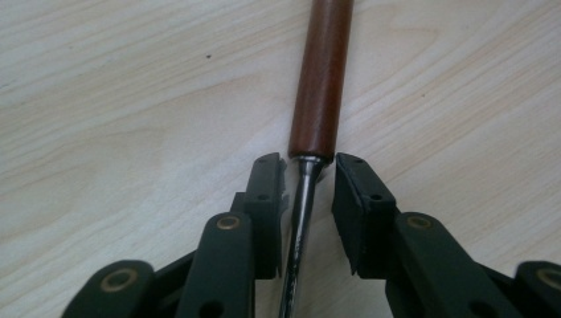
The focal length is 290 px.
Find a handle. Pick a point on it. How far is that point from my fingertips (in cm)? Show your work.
Where the fingertips would meet: at (305, 178), depth ≈ 11.4 cm
Handle: at (322, 74), depth ≈ 9.7 cm
Ahead = object depth − fingertip depth = 9.7 − 11.4 = -1.7 cm
Right of the fingertips ≈ 0.4 cm
Down from the fingertips ≈ -3.6 cm
Distance = √(ahead² + right² + down²) = √((-1.7)² + 0.4² + (-3.6)²) = 4.0 cm
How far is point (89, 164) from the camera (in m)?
0.11
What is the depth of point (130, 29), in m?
0.13
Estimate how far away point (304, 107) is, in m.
0.10
